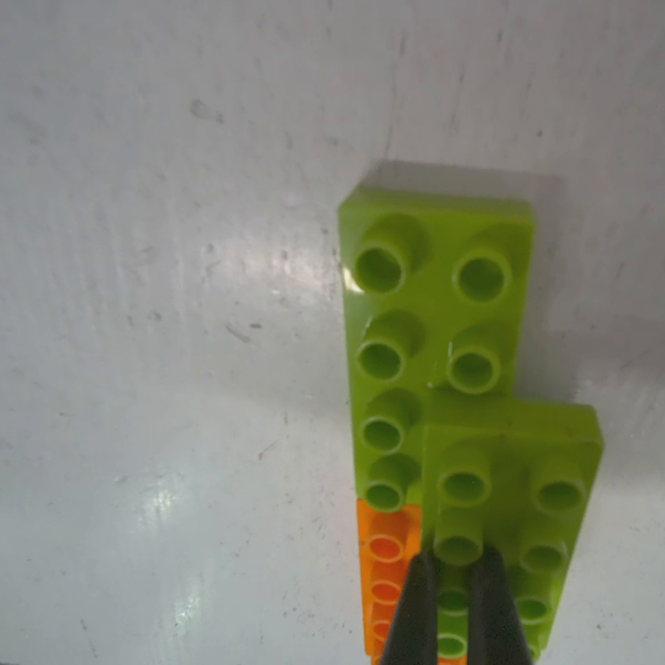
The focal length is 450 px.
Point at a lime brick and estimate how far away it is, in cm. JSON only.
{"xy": [421, 282], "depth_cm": 7.8}
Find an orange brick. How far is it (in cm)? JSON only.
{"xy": [382, 548], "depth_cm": 10.4}
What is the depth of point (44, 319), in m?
0.09
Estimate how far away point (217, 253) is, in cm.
8.2
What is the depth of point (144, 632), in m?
0.15
